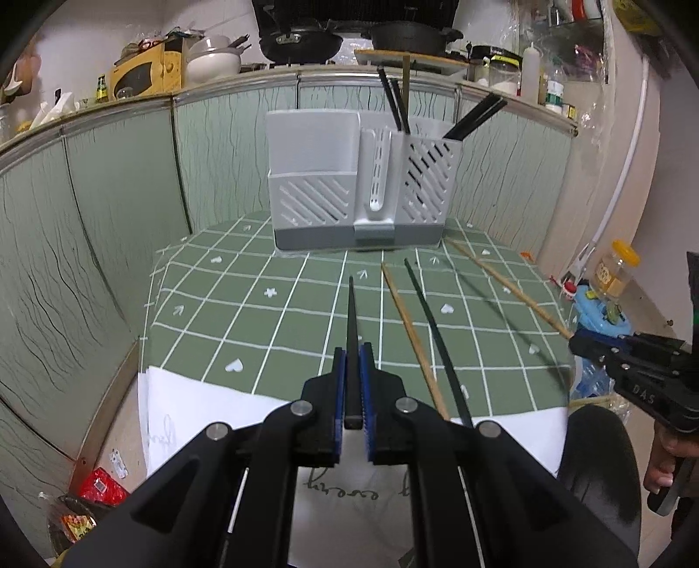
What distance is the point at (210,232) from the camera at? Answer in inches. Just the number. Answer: 15.3
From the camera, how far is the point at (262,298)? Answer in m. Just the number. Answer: 0.279
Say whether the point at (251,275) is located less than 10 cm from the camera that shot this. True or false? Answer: false
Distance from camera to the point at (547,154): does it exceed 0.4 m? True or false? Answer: true
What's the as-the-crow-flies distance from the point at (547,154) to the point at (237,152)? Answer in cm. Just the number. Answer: 99.2
